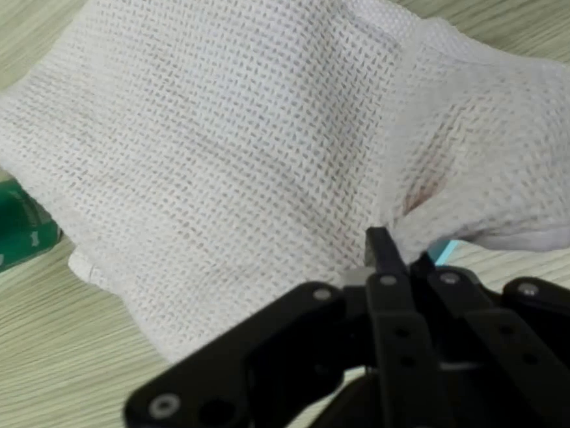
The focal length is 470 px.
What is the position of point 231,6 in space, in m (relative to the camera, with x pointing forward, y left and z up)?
(0.223, 0.025, 0.097)

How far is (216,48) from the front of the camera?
22.4cm

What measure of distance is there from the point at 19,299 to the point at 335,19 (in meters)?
0.327

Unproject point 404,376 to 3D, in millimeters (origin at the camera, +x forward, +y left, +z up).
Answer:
(82, -21, -28)

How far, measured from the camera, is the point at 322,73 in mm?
212

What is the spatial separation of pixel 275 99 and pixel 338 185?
4.9 cm

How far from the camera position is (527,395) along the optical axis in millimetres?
77

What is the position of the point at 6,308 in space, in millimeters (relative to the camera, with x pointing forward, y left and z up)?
(393, 223, -76)

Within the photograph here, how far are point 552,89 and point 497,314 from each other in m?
0.093

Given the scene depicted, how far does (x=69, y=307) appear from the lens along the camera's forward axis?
0.372 meters

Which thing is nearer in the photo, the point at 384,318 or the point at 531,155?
the point at 384,318

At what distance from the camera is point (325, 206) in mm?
197

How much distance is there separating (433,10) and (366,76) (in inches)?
2.41

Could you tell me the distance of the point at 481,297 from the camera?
4.52 inches

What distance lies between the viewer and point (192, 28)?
0.229 metres

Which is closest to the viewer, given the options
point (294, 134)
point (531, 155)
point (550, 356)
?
point (550, 356)

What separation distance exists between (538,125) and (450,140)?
2.8cm

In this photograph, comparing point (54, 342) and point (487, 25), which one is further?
point (54, 342)

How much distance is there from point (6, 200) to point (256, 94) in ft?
0.637

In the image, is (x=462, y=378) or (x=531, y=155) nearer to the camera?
(x=462, y=378)

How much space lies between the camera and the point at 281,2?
216 millimetres

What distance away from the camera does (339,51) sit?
21.6cm

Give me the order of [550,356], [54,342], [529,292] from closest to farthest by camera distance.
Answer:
1. [550,356]
2. [529,292]
3. [54,342]
